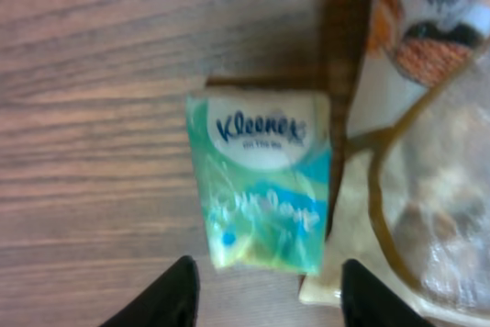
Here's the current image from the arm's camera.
| estimated width of the teal tissue pack at (258, 129) | 0.049 meters |
| the teal tissue pack at (258, 129) depth from viewpoint | 0.100 meters |
